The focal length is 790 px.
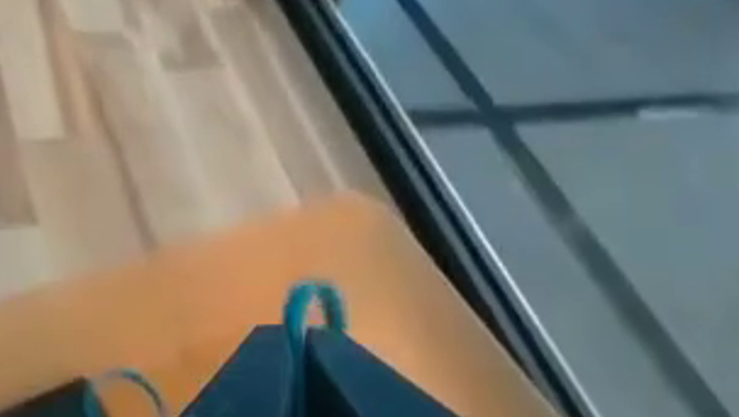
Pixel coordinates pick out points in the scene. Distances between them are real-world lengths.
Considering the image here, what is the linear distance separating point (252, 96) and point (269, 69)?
30mm

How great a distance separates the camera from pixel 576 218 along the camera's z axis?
6.173ft

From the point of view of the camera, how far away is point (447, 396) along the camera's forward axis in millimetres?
348

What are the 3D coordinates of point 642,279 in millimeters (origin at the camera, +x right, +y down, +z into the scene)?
(570, 153, 1817)

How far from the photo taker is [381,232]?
1.171 ft

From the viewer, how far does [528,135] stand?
2.032 m

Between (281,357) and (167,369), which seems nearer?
(281,357)

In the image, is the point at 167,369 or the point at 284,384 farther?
the point at 167,369

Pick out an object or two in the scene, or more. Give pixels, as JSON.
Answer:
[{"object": "blue rubber band", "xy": [301, 308]}]

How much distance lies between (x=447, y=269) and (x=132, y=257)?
0.151 m

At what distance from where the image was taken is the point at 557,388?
34.3 cm

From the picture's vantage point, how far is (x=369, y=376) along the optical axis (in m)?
0.090

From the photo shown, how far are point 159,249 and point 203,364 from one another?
0.199ft

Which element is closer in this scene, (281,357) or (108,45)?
(281,357)

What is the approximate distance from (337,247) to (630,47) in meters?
2.331

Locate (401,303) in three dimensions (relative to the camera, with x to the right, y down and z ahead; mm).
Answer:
(12, 42, 360)

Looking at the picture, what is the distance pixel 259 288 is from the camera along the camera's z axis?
331mm

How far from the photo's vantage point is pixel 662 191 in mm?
2063
